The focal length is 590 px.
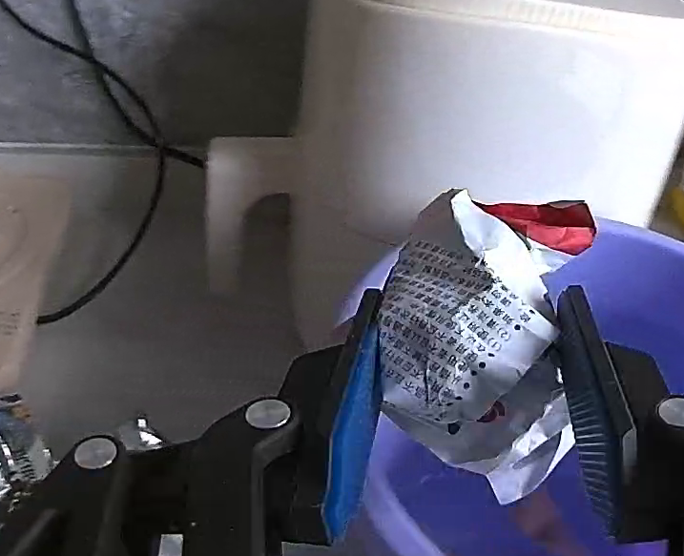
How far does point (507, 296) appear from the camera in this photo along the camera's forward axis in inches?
4.27

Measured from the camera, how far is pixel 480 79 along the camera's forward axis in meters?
0.211

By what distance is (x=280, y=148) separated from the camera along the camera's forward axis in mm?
337

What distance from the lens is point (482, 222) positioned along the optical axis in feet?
0.405

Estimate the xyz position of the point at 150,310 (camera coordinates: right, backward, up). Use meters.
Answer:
(-0.137, -0.405, -0.027)

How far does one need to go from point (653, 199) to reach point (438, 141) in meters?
0.137

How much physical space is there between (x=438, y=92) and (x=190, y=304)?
0.262 m

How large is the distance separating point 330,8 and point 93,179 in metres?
0.314

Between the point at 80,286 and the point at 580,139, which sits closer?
the point at 580,139

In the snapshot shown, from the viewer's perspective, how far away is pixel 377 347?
0.380ft

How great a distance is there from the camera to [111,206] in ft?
1.579

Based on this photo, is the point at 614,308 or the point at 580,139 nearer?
the point at 580,139

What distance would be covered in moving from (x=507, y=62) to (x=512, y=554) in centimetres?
22.8

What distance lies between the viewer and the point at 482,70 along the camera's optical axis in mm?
209

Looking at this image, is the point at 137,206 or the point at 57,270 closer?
the point at 57,270

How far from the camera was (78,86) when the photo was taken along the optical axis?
0.428 m

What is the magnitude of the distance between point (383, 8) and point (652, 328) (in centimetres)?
19.0

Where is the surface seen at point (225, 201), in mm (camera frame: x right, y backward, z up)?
(-70, -343, 43)

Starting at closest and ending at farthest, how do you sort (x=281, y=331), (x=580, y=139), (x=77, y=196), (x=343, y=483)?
(x=343, y=483)
(x=580, y=139)
(x=281, y=331)
(x=77, y=196)

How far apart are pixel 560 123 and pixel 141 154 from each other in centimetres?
35.7

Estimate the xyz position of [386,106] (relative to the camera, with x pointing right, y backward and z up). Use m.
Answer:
(0.017, -0.228, 0.069)

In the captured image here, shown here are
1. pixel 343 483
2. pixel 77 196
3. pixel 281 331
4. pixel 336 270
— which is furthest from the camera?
pixel 77 196

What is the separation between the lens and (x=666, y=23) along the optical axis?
0.205 meters
